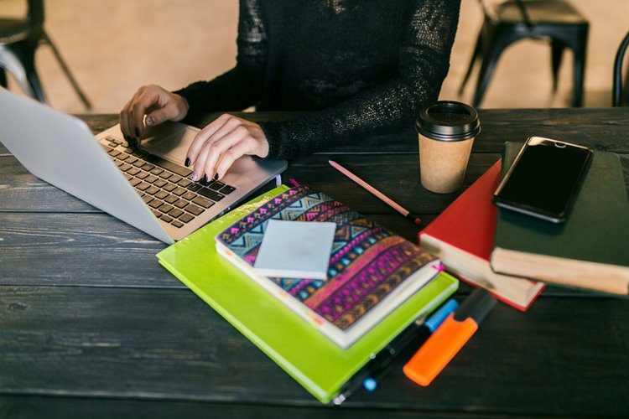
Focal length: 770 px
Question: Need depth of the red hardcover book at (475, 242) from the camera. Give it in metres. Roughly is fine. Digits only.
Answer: 0.76

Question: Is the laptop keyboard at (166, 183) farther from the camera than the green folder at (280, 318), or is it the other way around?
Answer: laptop keyboard

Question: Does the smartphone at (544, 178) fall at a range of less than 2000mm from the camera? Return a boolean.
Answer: true

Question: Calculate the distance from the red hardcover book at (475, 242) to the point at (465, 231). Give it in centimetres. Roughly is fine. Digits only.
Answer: 2

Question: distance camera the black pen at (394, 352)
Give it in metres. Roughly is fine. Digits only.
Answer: 0.70

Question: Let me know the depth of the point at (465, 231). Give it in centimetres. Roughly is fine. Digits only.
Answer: 77

